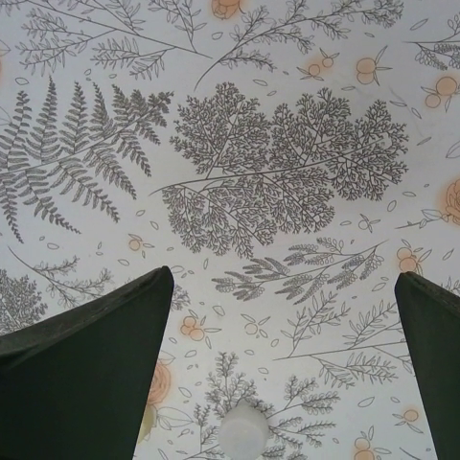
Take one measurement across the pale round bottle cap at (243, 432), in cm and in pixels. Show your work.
Actual size ≈ 3.2 cm
Opposite edges: (219, 432), (268, 432)
Size in pixels = 268 - 219 = 49 px
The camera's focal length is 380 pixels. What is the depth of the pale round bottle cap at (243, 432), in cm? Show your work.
Distance = focal length * actual size / size in pixels = 380 * 3.2 / 49 = 24.8 cm
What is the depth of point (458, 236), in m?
0.225
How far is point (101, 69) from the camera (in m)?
0.238
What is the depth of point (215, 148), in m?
0.235
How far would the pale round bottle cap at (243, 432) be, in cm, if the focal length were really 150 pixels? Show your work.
Distance = focal length * actual size / size in pixels = 150 * 3.2 / 49 = 9.8 cm
